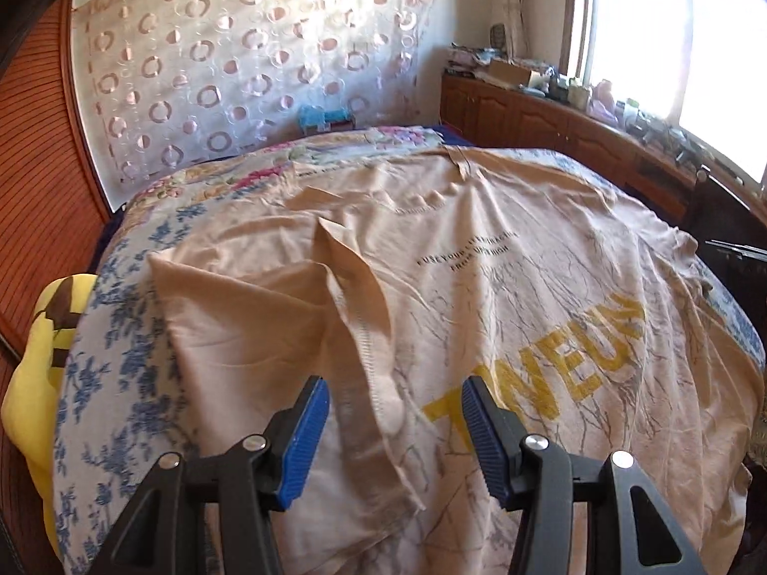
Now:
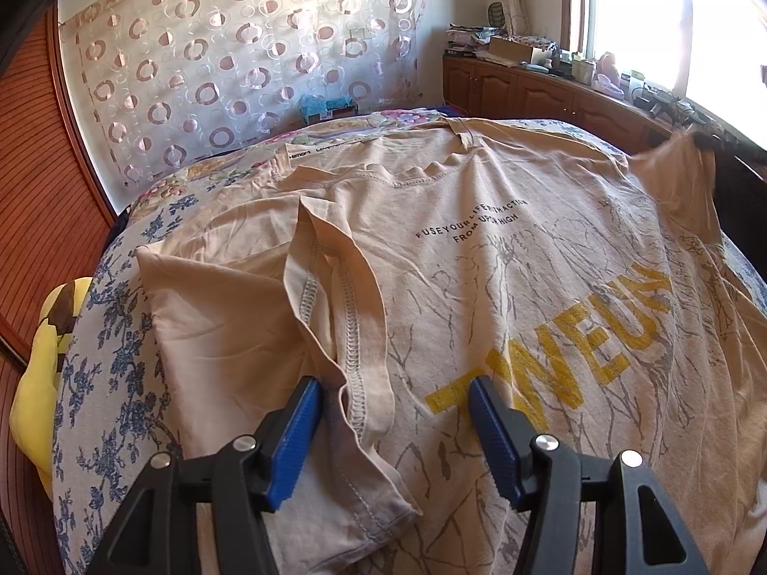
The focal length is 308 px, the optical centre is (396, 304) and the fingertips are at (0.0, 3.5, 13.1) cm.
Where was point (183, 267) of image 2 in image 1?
[199, 278]
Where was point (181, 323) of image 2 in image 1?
[199, 331]
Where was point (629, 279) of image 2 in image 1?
[606, 308]
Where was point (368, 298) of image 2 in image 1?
[379, 318]
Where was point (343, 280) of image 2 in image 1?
[357, 300]
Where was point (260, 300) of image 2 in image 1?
[278, 315]
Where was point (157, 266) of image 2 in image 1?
[172, 273]
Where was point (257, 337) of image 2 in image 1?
[276, 348]
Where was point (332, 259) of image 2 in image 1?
[346, 281]
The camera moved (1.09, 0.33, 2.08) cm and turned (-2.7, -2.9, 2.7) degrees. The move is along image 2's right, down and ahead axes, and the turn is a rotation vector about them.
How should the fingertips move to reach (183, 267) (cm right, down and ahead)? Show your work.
Match in image 1: (199, 278)
Lens distortion: too large to triangulate
Depth by eye ≈ 15.6 cm
Right of the camera ≈ -13.2 cm
Down from the camera ≈ -2.3 cm
Offset = (right, down, depth) − fingertips = (-13.2, -2.3, 15.6) − (0.0, 3.5, 13.1) = (-13.2, -5.8, 2.5) cm
If I closed now, would that point be between the fingertips? no
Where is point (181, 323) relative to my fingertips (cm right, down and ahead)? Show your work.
Match in image 1: (199, 331)
Lens distortion: too large to triangulate
Depth by eye ≈ 13.9 cm
Right of the camera ≈ -11.8 cm
Down from the camera ≈ 1.1 cm
Offset = (right, down, depth) − fingertips = (-11.8, 1.1, 13.9) − (0.0, 3.5, 13.1) = (-11.8, -2.4, 0.8) cm
If I closed now, would that point be between the fingertips? no
